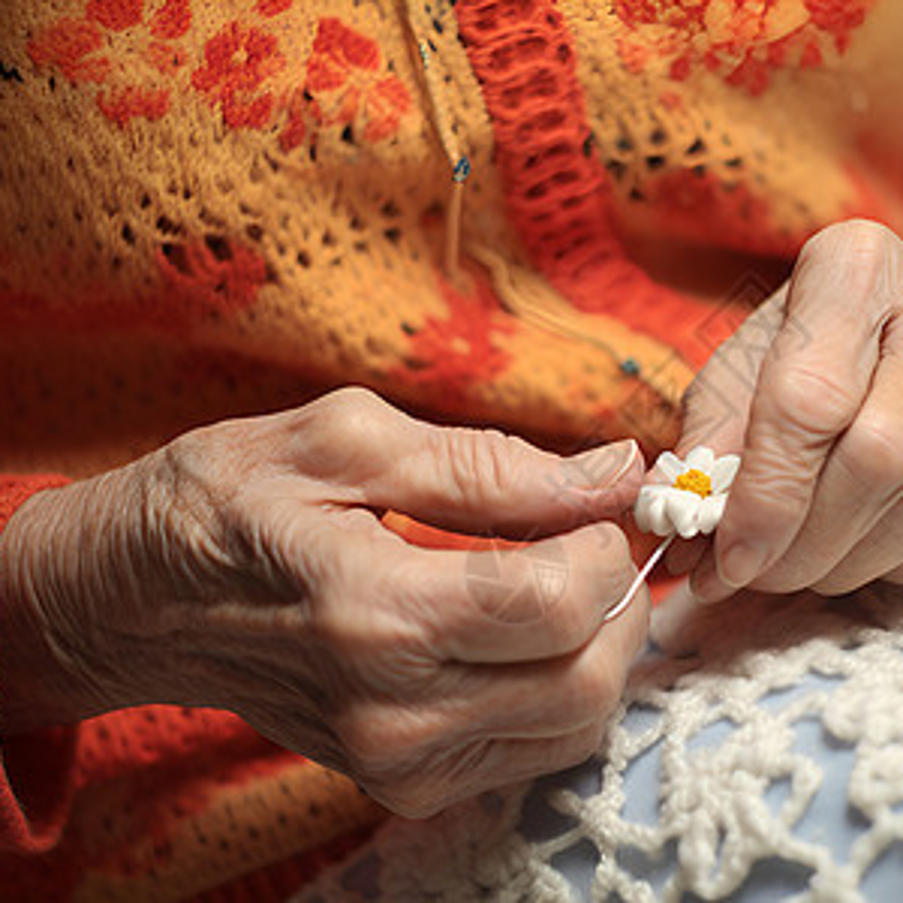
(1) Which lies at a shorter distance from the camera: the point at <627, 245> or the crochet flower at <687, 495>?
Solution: the crochet flower at <687, 495>
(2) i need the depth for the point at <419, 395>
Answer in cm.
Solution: approx. 41.6 centimetres
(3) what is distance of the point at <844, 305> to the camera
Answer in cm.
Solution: approx. 36.9 centimetres
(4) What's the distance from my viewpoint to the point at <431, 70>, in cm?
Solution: approx. 39.4 centimetres
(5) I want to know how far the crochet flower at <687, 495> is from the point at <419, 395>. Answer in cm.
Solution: approx. 9.0 centimetres
